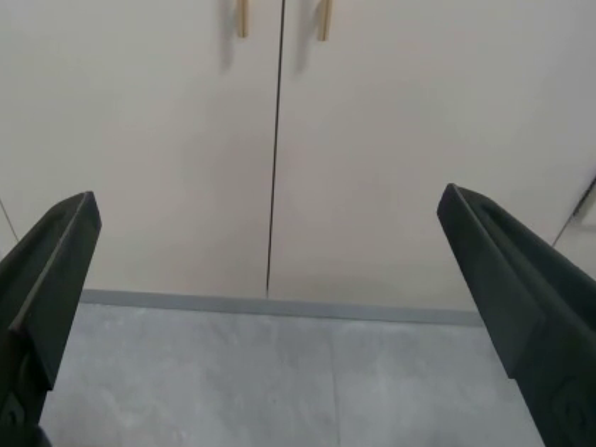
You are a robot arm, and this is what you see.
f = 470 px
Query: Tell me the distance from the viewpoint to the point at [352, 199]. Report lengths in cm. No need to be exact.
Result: Somewhere near 62 centimeters.
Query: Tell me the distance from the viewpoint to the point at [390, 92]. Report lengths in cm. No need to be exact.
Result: Somewhere near 52 centimeters.
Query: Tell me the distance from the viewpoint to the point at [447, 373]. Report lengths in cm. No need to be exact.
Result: Somewhere near 80 centimeters.
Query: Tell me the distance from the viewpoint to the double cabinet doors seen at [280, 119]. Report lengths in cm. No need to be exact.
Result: Somewhere near 54 centimeters.
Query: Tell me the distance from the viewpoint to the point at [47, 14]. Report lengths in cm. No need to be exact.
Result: Somewhere near 44 centimeters.
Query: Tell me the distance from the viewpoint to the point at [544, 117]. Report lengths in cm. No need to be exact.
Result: Somewhere near 55 centimeters.
